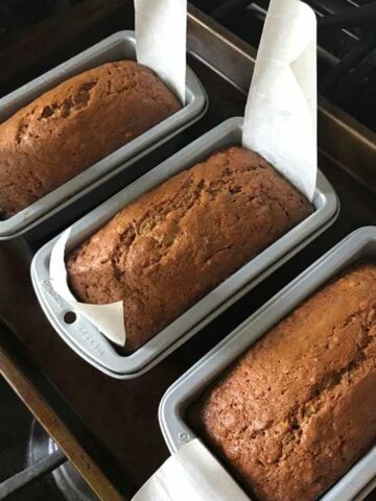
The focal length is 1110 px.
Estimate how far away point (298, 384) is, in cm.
51.1
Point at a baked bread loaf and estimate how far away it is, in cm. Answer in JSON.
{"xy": [184, 239], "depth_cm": 55.4}
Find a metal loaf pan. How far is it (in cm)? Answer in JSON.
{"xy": [205, 306], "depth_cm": 54.5}
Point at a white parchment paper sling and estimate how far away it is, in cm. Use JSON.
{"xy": [90, 312], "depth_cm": 53.8}
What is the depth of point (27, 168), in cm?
59.4
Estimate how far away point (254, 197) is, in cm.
57.0
